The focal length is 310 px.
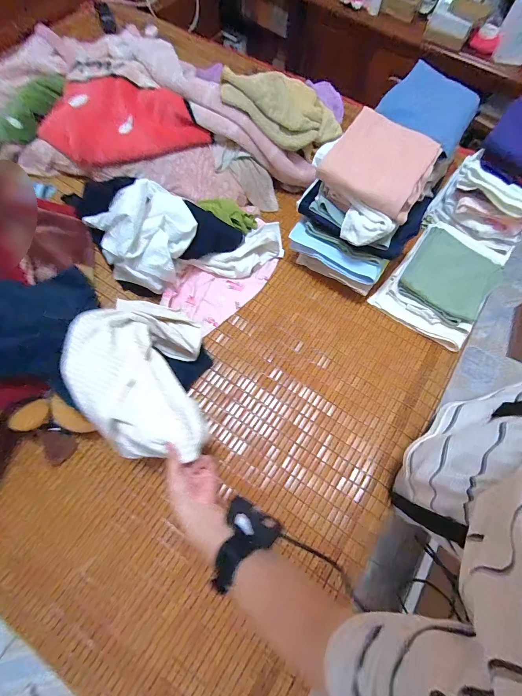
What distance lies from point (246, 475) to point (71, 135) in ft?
3.612

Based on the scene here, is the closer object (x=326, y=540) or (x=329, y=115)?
(x=326, y=540)

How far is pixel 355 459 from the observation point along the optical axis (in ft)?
2.369

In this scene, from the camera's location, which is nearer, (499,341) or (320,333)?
(320,333)

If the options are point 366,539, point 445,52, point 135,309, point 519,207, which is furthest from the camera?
point 445,52

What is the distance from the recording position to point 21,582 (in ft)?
2.044

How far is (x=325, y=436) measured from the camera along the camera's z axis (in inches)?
29.30

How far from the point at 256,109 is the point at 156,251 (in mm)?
509

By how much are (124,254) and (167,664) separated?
0.841 metres

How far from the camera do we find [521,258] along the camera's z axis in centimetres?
158.0

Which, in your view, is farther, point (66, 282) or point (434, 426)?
point (66, 282)

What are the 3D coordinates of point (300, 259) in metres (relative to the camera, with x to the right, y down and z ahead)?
(0.116, -0.260, 0.918)

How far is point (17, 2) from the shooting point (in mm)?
1432

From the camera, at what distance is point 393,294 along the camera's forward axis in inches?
33.64

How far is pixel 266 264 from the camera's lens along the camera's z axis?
2.941 ft

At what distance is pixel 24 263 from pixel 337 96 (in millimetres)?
1198

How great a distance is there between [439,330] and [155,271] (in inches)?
29.08

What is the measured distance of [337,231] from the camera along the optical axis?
2.520ft

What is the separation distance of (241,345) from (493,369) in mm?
1172

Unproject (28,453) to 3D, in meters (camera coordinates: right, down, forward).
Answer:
(-0.523, 0.238, 0.705)

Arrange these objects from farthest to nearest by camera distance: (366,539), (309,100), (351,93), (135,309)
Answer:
(351,93) → (309,100) → (135,309) → (366,539)

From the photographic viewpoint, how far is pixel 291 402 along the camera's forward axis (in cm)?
77.7

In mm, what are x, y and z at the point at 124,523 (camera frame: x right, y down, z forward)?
(-293, 375, 670)
